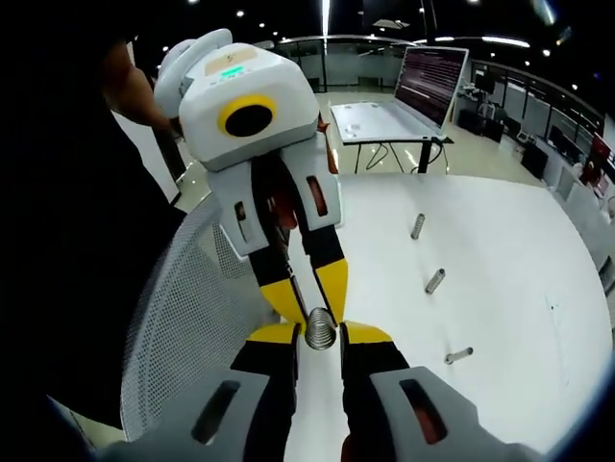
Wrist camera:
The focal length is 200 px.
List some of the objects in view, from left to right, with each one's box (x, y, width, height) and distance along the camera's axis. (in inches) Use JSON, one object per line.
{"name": "gray mesh basket", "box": [121, 195, 157, 246], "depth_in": 8.6}
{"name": "open laptop", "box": [332, 47, 136, 96], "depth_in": 14.5}

